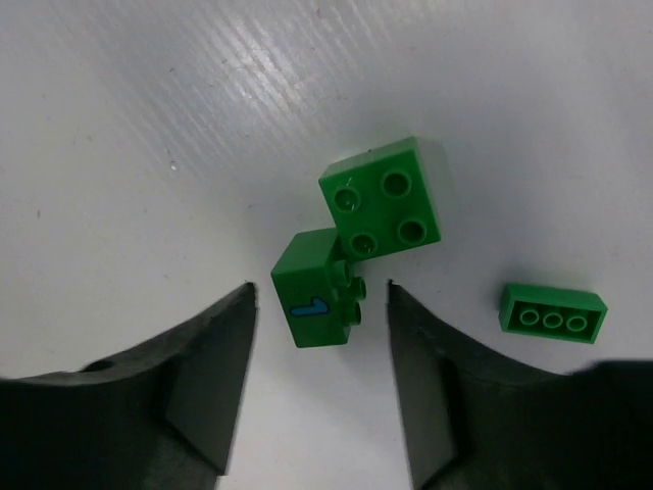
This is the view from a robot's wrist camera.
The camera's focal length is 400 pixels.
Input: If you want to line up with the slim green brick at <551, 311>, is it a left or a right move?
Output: For the slim green brick at <551, 311>, it's right.
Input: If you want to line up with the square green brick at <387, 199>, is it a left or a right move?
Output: For the square green brick at <387, 199>, it's right.
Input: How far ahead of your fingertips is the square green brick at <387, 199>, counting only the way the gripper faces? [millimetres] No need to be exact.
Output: About 9 mm along the axis.
